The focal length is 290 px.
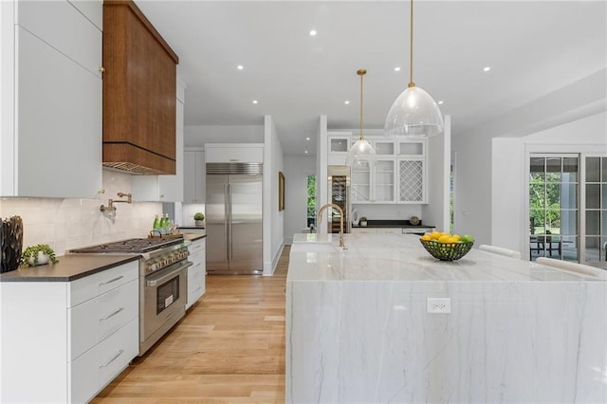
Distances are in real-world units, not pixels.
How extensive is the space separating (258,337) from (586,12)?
405cm

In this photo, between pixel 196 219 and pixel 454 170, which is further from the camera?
pixel 454 170

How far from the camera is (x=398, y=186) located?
583 centimetres

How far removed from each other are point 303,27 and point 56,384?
10.1ft

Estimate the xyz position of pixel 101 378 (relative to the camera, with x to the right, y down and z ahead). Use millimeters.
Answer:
(-1331, 1163, 1920)

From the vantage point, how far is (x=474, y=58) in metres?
3.14

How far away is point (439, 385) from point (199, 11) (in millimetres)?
3053

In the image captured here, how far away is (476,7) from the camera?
2.31m

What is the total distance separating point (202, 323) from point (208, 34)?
2969mm

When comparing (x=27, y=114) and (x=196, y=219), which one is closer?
(x=27, y=114)

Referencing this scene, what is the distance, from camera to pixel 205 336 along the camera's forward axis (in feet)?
9.68

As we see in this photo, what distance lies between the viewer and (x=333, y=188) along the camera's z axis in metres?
5.39

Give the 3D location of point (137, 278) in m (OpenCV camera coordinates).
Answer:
(-1.34, 0.61, 2.35)

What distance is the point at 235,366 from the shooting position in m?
2.40

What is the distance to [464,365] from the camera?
4.72ft

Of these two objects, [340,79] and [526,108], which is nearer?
[340,79]

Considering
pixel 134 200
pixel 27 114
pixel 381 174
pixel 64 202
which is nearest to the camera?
pixel 27 114

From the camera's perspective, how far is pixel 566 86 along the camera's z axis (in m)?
3.91

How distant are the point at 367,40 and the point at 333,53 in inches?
15.1

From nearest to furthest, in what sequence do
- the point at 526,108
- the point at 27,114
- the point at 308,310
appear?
the point at 308,310
the point at 27,114
the point at 526,108

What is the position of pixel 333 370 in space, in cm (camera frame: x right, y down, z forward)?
(15, 83, 143)

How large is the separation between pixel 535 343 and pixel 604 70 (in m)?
3.80

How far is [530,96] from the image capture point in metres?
4.29
